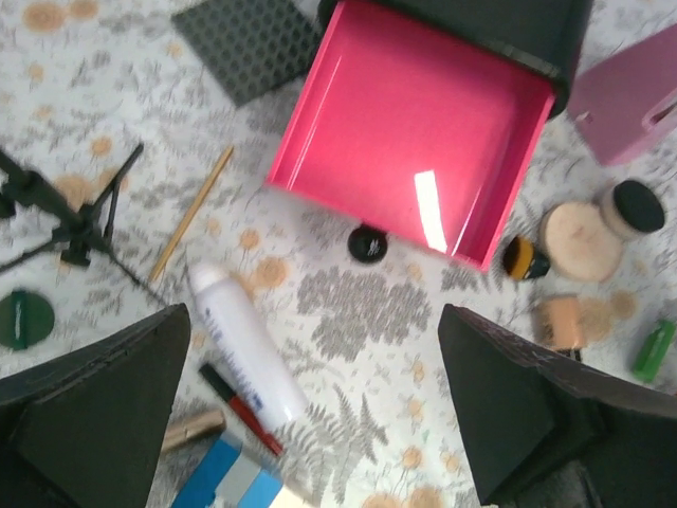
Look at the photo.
- true distance the spot at pixel (x=315, y=28) to the spot at pixel (x=542, y=470): 52.1 centimetres.
- the spot at pixel (x=285, y=383)/the spot at pixel (x=315, y=28) closer to camera: The spot at pixel (x=285, y=383).
- lens-to-spot at pixel (x=657, y=42) distance: 44.1 centimetres.
- the spot at pixel (x=134, y=156) camera depth: 42.2 centimetres.
